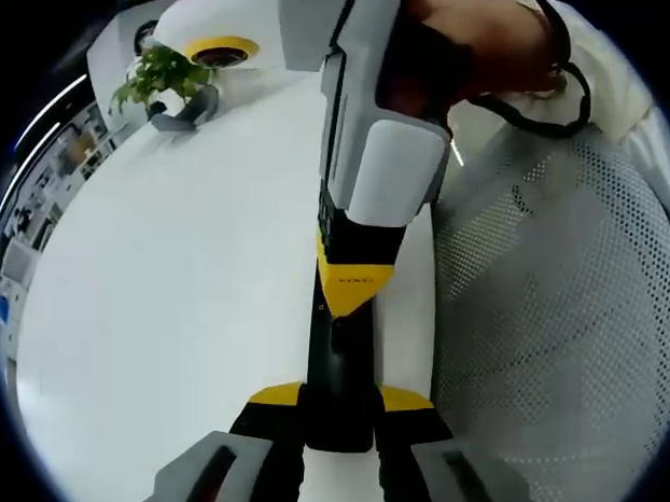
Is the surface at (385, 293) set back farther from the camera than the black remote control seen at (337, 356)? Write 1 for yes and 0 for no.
1
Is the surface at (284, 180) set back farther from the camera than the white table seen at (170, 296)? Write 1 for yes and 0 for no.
1
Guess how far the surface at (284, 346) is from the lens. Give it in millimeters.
134 millimeters from the camera.
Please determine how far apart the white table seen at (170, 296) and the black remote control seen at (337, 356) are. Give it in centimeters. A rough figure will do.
Around 15 centimeters, point to point.
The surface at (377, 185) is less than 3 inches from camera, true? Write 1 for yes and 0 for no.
1
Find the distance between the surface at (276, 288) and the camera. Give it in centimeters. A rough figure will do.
Estimated at 16 centimeters.
